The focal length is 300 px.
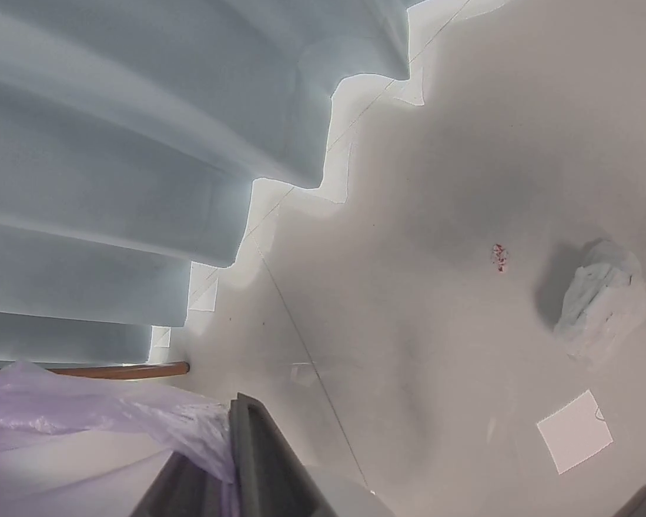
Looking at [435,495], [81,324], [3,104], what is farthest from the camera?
[81,324]

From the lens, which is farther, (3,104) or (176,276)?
(176,276)

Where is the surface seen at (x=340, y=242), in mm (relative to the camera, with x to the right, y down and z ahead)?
(25, -23, 439)

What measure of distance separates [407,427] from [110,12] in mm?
522

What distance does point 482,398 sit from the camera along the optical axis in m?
0.310

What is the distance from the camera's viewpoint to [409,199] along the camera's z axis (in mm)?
396

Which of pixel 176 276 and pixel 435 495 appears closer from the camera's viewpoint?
pixel 435 495

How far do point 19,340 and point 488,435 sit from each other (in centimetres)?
64.8

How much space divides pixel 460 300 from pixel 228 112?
32.7 cm

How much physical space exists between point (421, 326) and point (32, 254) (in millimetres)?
529

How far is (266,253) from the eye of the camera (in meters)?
0.494

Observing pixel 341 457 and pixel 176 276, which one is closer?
pixel 341 457

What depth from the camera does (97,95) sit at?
22.7 cm

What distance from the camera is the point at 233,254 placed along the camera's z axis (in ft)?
1.624

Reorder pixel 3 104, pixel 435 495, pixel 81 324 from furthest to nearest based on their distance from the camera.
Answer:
1. pixel 81 324
2. pixel 435 495
3. pixel 3 104

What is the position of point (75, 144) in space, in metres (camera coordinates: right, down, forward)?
(-0.272, -0.134, 0.256)

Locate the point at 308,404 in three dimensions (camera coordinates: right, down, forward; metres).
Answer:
(-0.012, 0.198, 0.399)

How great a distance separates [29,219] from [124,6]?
0.252 metres

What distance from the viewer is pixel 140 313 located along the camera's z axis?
472mm

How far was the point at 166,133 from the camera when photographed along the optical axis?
1.060 feet

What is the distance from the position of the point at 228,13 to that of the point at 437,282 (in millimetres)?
380

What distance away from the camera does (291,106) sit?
37.0 centimetres

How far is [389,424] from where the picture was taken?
0.351 m
